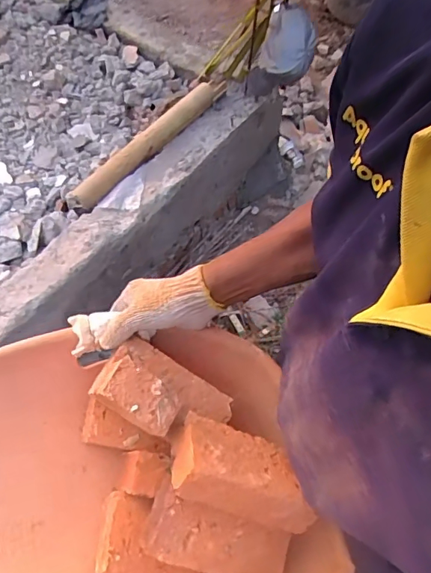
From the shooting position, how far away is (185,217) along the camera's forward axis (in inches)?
55.94

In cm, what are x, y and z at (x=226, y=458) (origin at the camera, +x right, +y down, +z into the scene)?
(1.1, 17.2, 47.3)

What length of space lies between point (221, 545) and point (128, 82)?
1.331 meters

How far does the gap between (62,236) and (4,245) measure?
0.165m

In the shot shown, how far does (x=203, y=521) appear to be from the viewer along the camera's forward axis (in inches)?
18.88

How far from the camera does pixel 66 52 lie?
4.920ft

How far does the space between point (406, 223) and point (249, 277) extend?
0.318 meters

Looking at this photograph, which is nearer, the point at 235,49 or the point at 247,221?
the point at 235,49

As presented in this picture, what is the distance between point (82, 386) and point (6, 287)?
623mm

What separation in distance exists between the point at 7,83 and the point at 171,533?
1.445 meters

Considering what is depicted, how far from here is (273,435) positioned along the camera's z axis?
22.70 inches

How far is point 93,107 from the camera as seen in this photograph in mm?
1412

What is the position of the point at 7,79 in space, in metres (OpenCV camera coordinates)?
(-0.644, -0.640, 1.458)

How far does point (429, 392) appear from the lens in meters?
0.213

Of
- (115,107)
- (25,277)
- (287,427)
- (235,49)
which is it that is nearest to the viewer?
(287,427)

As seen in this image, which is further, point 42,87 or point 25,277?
point 42,87

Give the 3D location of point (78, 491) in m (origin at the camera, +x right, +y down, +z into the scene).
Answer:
(-0.160, 0.240, 0.552)

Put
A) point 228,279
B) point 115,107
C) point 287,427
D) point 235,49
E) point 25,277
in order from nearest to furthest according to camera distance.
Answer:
point 287,427, point 228,279, point 25,277, point 235,49, point 115,107

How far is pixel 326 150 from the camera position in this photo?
5.690 ft

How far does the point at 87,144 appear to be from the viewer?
4.419ft

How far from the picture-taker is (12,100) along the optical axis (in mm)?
1433

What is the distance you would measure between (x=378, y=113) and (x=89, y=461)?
495 mm

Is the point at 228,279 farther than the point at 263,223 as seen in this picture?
No
